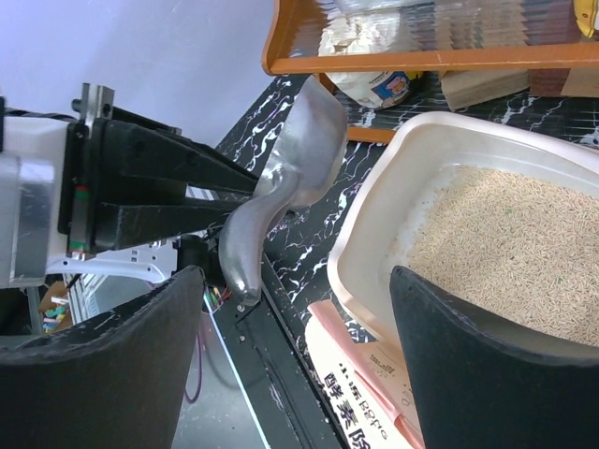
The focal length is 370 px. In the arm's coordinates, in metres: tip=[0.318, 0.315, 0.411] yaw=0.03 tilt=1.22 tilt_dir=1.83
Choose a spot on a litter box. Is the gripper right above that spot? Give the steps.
Litter box: pixel (435, 142)
Spot straight below the gripper: (467, 316)
Gap right in the image: about -0.002 m
Gap up in the image: about 0.221 m
Image right, in the arm's axes = (cos(yaw), sin(yaw)) = (cos(0.03), sin(0.03)) = (1.000, 0.030)
Image up, in the arm's axes = (-sin(yaw), cos(yaw)) = (-0.030, 1.000)
Move = gap right * image right + gap up * image up = -0.002 * (1.000, 0.030) + 0.221 * (-0.030, 1.000) = (-0.009, 0.221) m
Goal = tip + move = (0.318, 0.315) + (-0.009, 0.221) = (0.309, 0.536) m
Length of the move = sqrt((-0.009)^2 + 0.221^2) = 0.221 m
Lined up (within 0.02 m)? 0.221 >= 0.02, so no
